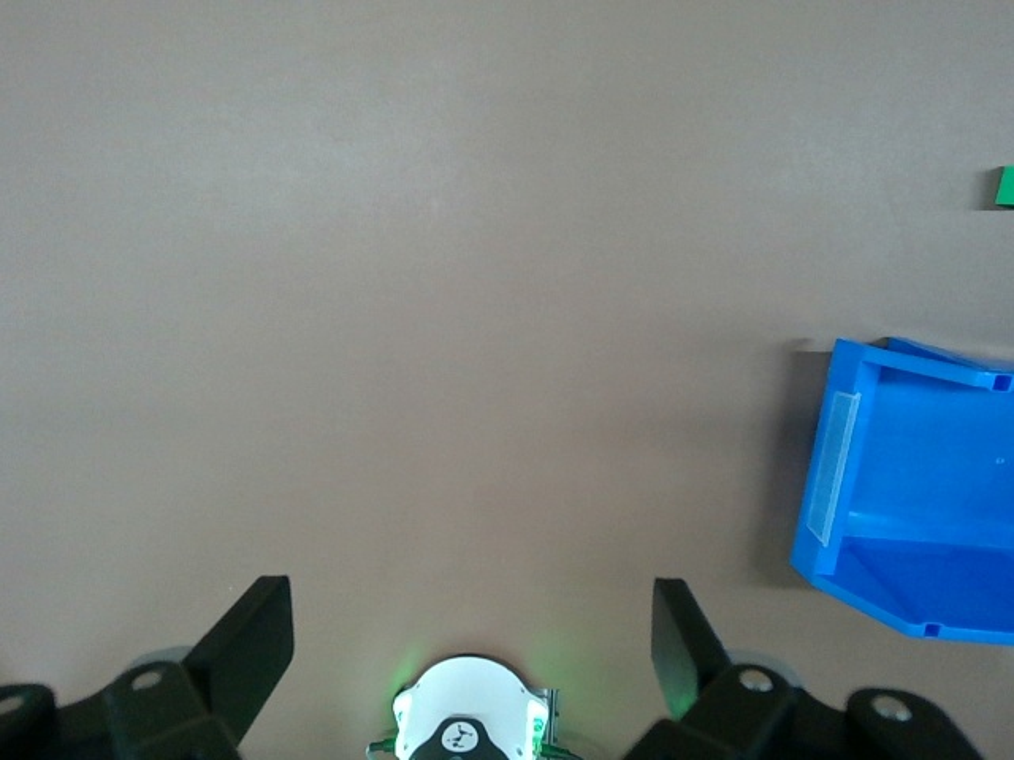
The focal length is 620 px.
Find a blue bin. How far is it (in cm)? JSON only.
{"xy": [907, 521], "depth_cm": 65.3}
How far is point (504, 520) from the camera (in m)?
0.684
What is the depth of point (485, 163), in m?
0.594
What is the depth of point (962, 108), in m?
0.558
